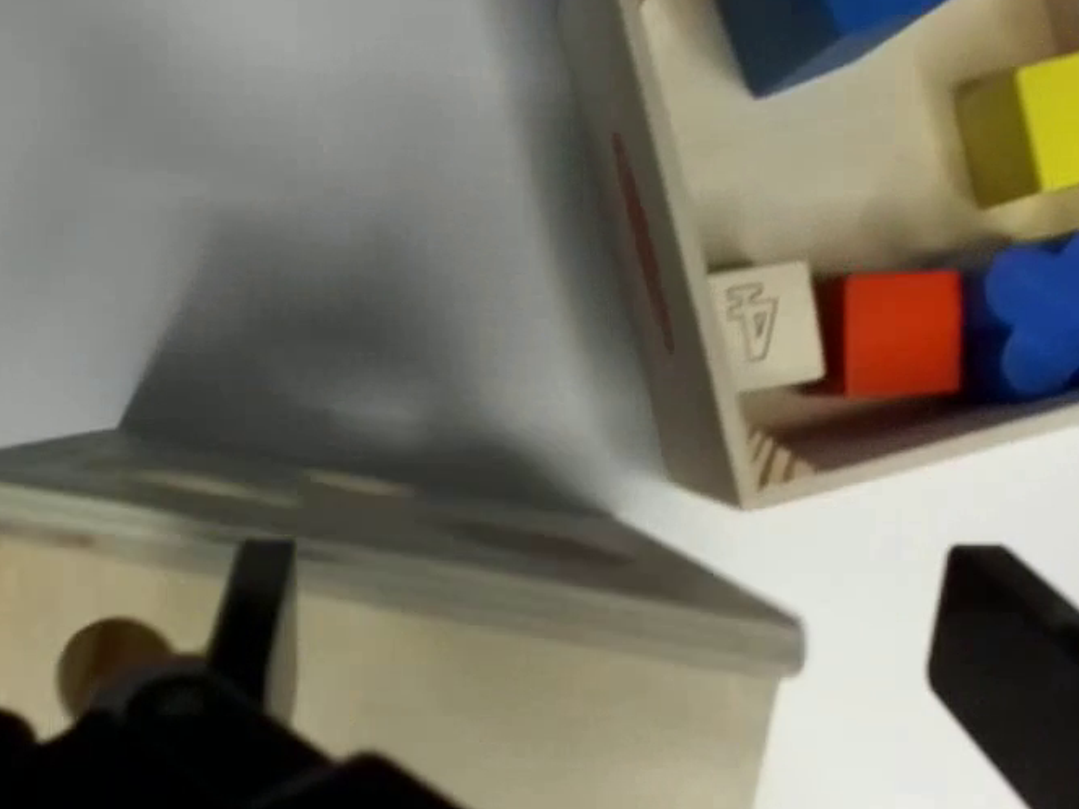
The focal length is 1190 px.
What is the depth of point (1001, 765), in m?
0.142
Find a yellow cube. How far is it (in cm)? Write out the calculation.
Pixel: (1058, 132)
Edge pixels: (1041, 62), (1071, 185)
Size in pixels = √((1071 - 1041)² + (185 - 62)²) = 127 px
Real size ≈ 3.1 cm
Distance from the camera = focal length · real size / size in pixels = 1190 · 3.1 / 127 = 29.0 cm
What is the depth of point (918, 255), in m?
0.323
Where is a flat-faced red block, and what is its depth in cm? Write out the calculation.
Pixel: (891, 311)
Edge pixels: (824, 337), (960, 332)
Size in pixels = √((960 - 824)² + (337 - 332)²) = 136 px
Real size ≈ 3.2 cm
Distance from the camera = focal length · real size / size in pixels = 1190 · 3.2 / 136 = 28.0 cm
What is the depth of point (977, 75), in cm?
32.1
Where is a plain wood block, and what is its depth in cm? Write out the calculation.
Pixel: (761, 294)
Edge pixels: (758, 266), (777, 385)
Size in pixels = √((777 - 758)² + (385 - 266)²) = 121 px
Real size ≈ 2.9 cm
Distance from the camera = focal length · real size / size in pixels = 1190 · 2.9 / 121 = 28.5 cm
